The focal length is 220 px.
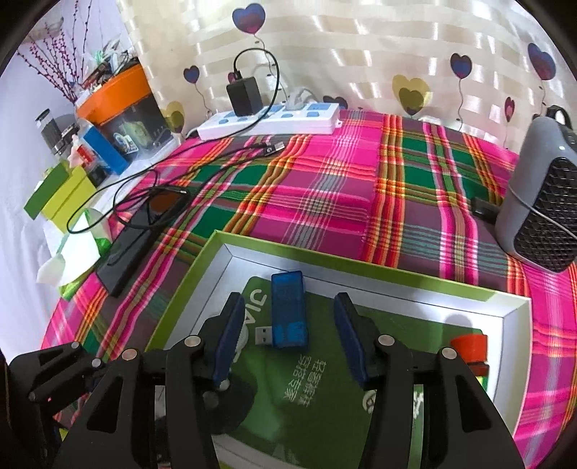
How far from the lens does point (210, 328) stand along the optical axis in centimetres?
8.5

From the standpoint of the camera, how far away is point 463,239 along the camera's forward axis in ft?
0.48

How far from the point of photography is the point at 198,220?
224 mm

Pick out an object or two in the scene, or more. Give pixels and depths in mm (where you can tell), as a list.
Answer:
- orange bin (115, 90)
- green-rimmed white box lid (397, 272): 115 mm
- white power strip (271, 121): 302 mm

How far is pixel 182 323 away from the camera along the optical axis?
0.461 feet

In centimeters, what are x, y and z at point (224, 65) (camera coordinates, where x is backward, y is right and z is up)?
(-33.6, -12.9, 36.1)

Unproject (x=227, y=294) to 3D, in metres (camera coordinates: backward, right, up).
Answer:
(-0.166, -0.047, -0.041)

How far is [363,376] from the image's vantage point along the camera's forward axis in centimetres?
6.3

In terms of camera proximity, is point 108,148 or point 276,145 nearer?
point 276,145

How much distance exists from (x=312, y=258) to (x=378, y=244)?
65 mm

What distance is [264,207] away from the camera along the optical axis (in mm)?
215

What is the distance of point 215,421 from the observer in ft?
0.34

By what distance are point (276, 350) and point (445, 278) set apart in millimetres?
136

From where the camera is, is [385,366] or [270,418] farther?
[270,418]

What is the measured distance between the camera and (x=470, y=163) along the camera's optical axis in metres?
0.21

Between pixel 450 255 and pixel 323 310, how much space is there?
115mm

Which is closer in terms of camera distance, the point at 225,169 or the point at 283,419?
the point at 283,419

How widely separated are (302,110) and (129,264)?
0.32 meters
